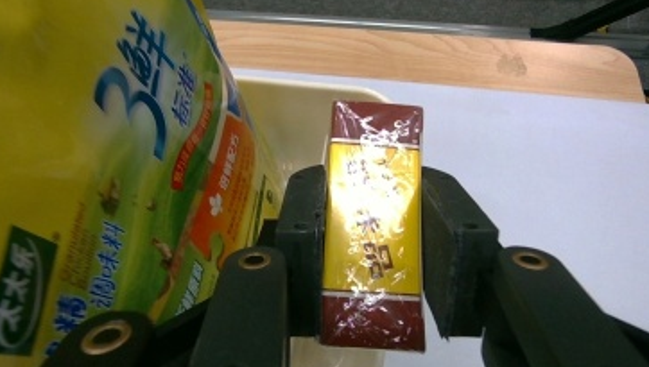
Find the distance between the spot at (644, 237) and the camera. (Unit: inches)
~9 in
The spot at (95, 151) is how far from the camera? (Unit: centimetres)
~8 cm
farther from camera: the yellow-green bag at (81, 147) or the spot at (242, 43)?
the spot at (242, 43)
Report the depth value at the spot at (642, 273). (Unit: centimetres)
~23 cm
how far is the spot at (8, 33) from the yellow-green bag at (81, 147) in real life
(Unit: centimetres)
~2 cm
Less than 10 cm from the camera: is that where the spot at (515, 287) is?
yes
